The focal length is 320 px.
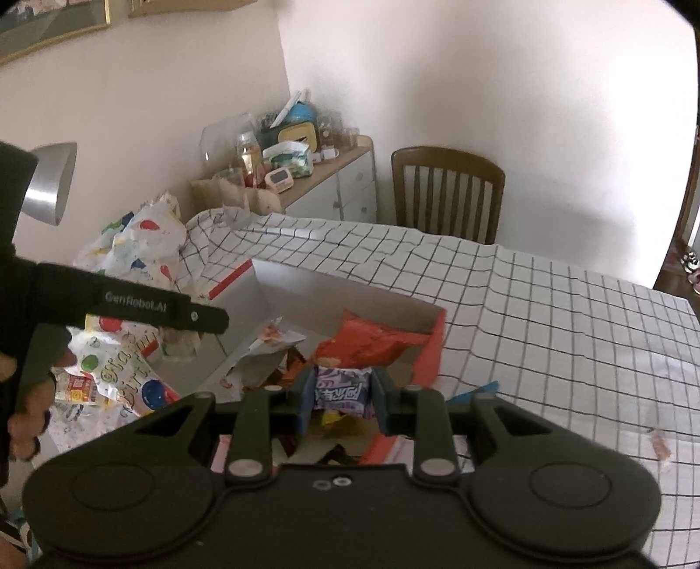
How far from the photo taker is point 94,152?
578 mm

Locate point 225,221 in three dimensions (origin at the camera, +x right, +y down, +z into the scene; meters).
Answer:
(-0.284, -0.183, 0.742)

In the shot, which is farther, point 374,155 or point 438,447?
point 374,155

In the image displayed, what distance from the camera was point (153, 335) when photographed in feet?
1.369

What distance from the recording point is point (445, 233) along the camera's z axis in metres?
1.235

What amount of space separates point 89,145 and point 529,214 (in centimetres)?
142.5

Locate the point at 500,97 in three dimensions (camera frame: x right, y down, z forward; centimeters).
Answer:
(53.1, -67.1, 85.2)

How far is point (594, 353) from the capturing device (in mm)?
356

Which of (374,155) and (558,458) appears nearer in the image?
(558,458)

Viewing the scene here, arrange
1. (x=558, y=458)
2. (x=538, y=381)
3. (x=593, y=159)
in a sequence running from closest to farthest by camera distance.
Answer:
1. (x=558, y=458)
2. (x=538, y=381)
3. (x=593, y=159)

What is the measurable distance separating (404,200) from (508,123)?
0.522 metres

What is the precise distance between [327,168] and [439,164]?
1.357ft

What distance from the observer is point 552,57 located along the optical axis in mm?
661

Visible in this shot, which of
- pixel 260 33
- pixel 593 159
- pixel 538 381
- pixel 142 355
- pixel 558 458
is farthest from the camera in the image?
pixel 260 33

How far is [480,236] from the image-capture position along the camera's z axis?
110.8 cm

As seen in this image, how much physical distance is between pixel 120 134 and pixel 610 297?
3.794 feet

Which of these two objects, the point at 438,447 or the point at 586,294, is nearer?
the point at 438,447

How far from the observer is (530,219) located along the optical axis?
3.498 feet

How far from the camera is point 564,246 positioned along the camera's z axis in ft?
3.434

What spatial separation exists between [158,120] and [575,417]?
1110mm

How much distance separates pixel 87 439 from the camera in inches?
13.01

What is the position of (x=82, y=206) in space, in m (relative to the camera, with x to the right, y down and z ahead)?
(-0.649, -0.226, 0.597)

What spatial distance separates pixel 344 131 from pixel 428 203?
1.415 ft
